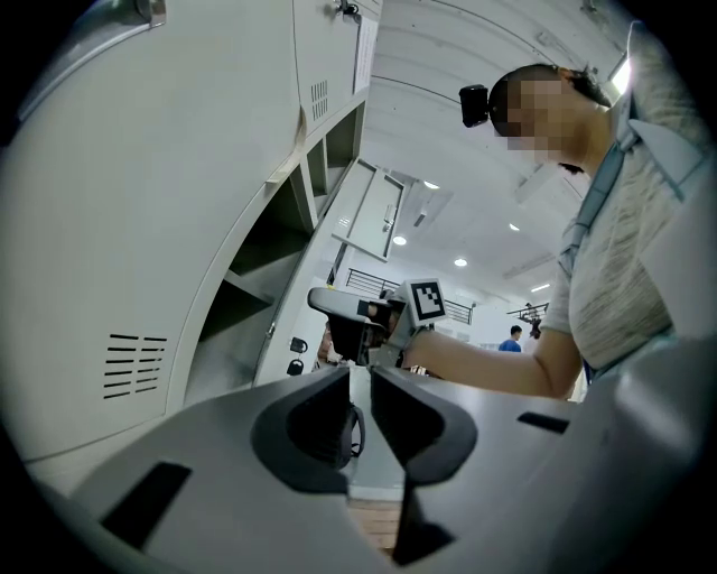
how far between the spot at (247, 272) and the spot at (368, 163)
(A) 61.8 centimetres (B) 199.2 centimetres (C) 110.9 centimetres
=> A
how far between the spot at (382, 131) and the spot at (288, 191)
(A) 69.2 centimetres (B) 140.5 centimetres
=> B
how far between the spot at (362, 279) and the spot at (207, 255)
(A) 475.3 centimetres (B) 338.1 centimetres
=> A
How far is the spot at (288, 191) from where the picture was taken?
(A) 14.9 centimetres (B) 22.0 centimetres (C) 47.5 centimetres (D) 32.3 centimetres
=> D
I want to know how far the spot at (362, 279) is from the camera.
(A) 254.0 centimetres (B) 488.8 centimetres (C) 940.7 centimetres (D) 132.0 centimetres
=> B
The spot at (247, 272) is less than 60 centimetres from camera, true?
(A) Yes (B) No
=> A
